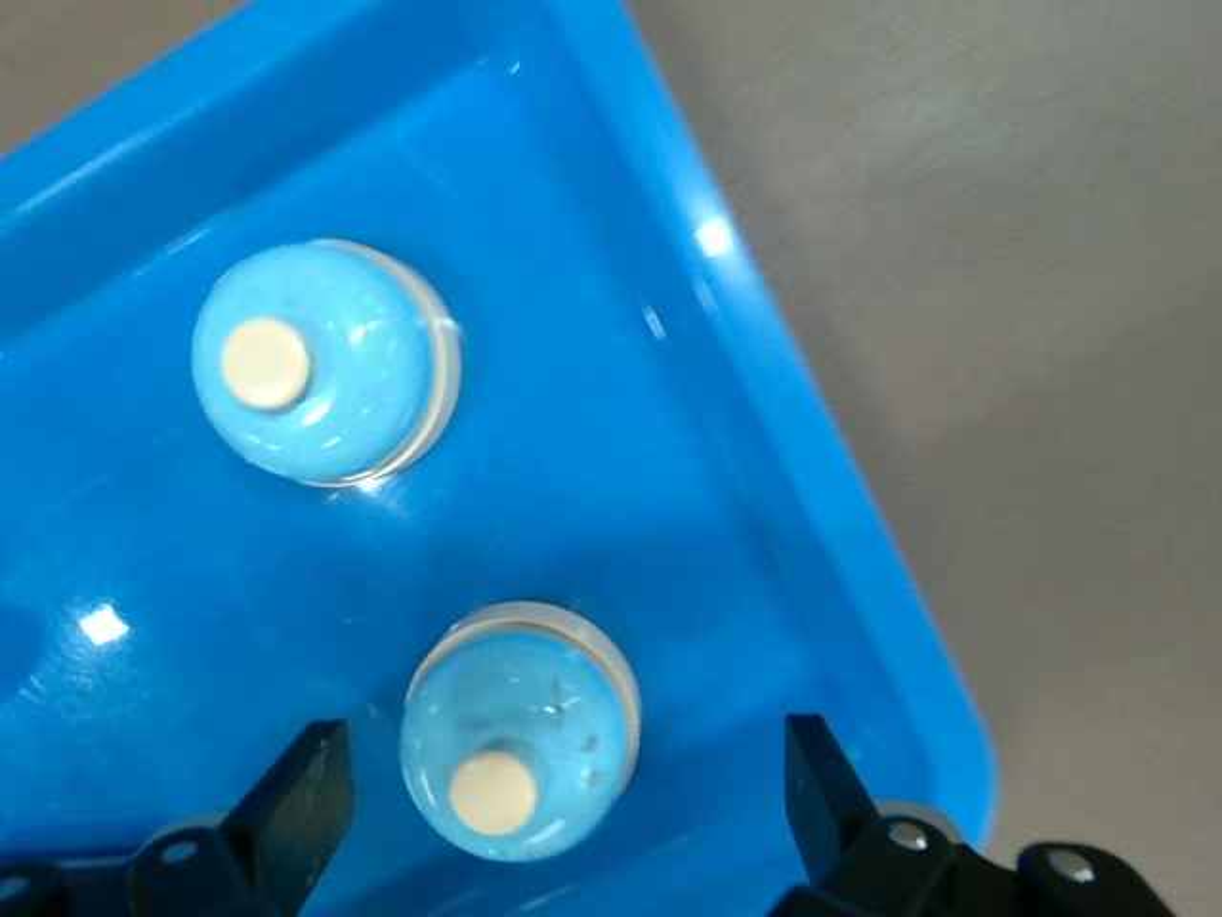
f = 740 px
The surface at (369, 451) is one inch above the table.
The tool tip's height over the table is two inches.
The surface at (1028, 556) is zero inches above the table.
